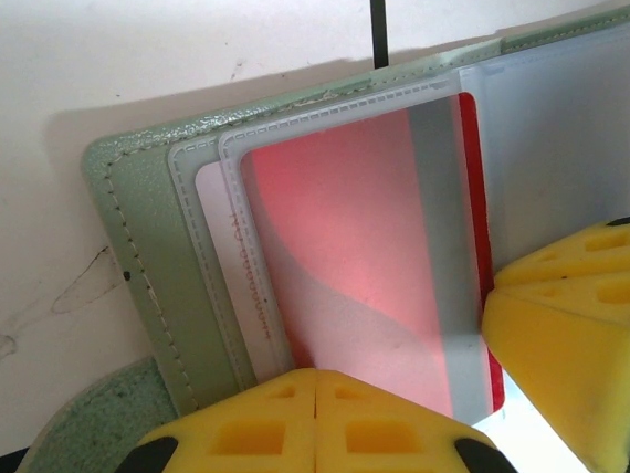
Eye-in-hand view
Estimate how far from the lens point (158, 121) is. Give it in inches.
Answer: 3.1
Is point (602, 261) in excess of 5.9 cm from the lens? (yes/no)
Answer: yes
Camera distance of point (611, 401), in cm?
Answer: 7.8
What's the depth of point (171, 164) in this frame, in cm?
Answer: 7.7
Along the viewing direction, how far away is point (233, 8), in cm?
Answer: 8.1
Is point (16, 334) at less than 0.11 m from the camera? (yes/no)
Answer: yes
